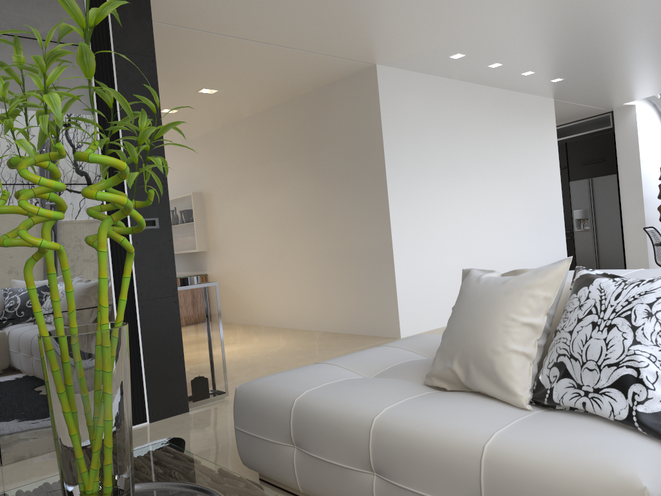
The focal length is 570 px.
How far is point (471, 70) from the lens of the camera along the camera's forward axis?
660cm

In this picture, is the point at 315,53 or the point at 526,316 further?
the point at 315,53

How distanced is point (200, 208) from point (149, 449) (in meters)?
7.19

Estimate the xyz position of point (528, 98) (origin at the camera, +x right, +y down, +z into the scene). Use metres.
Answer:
(2.80, -2.11, 8.07)

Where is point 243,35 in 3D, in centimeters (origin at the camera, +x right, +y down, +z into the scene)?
(-74, -180, 486)

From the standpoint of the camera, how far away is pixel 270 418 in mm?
2458

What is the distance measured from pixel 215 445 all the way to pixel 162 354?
0.89 metres

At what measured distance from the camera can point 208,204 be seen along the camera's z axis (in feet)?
29.0

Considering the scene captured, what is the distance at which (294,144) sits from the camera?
716 cm

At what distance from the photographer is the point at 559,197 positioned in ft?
28.0

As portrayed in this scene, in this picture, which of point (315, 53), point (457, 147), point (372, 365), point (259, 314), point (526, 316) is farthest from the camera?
point (259, 314)

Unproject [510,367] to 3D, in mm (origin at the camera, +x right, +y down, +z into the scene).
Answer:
(617, 411, 1965)

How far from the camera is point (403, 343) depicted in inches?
125

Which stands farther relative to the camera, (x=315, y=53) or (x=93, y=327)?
(x=315, y=53)

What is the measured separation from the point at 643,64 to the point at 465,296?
6.27m

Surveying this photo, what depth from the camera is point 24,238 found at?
1158 millimetres

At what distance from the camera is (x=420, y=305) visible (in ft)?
20.7

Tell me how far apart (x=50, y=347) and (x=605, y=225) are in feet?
34.7

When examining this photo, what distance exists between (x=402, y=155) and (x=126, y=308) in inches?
140

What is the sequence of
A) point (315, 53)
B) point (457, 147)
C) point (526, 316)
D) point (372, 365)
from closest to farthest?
point (526, 316) < point (372, 365) < point (315, 53) < point (457, 147)

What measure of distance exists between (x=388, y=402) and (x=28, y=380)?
2.32 meters

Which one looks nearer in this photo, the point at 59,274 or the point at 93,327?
the point at 93,327

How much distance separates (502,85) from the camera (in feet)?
24.4
